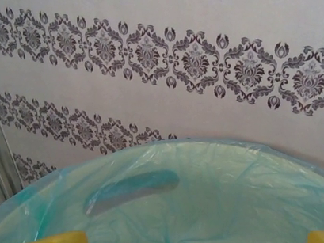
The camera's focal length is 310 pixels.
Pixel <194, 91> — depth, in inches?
approx. 14.0 inches

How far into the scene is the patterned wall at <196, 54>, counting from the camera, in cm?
approx. 33.2 centimetres

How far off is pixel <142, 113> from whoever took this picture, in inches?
approx. 16.1 inches

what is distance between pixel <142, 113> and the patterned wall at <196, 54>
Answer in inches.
approx. 4.6 inches

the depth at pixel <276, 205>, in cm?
approx. 26.1 centimetres

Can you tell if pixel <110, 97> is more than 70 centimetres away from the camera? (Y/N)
N

